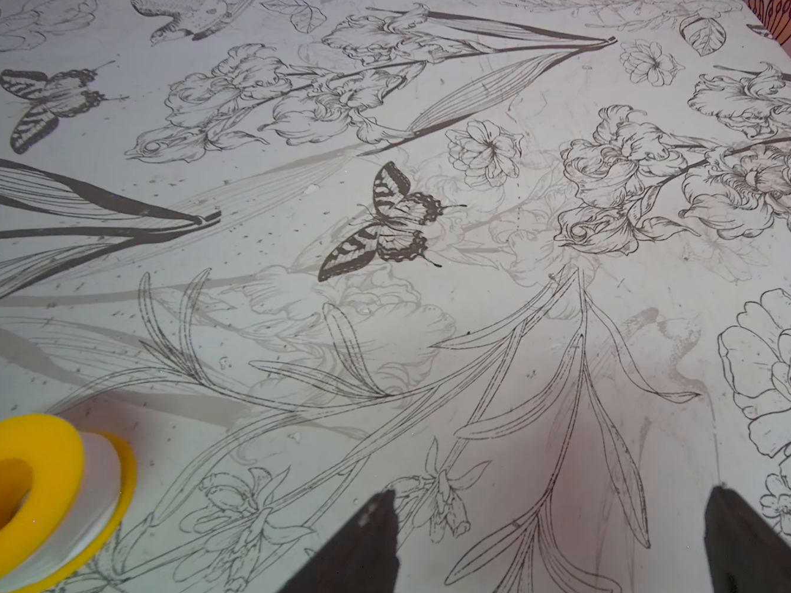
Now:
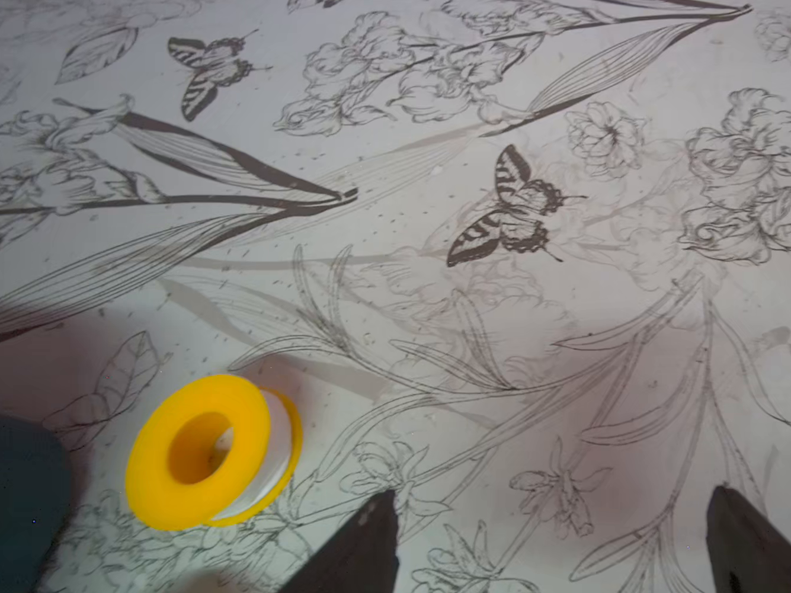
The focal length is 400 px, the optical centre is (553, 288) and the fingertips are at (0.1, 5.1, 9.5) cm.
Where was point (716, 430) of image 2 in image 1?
[592, 410]
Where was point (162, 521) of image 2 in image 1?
out of view
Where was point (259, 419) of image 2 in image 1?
[70, 461]
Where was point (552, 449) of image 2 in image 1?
[428, 452]
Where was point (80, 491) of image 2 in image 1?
out of view
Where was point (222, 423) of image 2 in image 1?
[24, 473]
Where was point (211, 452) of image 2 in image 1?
[13, 510]
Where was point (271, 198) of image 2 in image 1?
[116, 227]
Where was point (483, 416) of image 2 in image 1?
[354, 428]
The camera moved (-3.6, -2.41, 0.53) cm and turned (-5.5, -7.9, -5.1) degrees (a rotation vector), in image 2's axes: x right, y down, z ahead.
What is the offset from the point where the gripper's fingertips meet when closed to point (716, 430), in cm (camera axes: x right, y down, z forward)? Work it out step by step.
In image 1: (592, 410)
Lens distortion: small
Without the rotation = (592, 410) rotated by (5.5, 7.9, 5.1) degrees = (638, 377)
Shift in x = 638 - 716 = -78 px
Pixels from centre = 638 - 553 = 85 px
Depth = (focal length * move right - pixels from centre * move ahead) / shift = (400 * (-3.6) - 85 * 0.53) / (-78) = (-1440 - 45.05) / (-78) = -1485.05 / (-78) = 19.0 cm
Right of the camera ~ 7.8 cm
Down from the camera ~ 6.4 cm
From the fingertips = (right, down, depth) - fingertips = (7.8, 6.4, 19.0) - (0.1, 5.1, 9.5) = (7.7, 1.3, 9.5) cm
If I closed now, would that point be between the fingertips? no
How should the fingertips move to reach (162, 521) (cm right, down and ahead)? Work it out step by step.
In image 1: out of view, so can't triangulate
Depth by eye ~ 15.7 cm
Right of the camera ~ -15.4 cm
Down from the camera ~ 8.6 cm
From the fingertips = (right, down, depth) - fingertips = (-15.4, 8.6, 15.7) - (0.1, 5.1, 9.5) = (-15.5, 3.5, 6.2) cm
If I closed now, would that point be between the fingertips? no
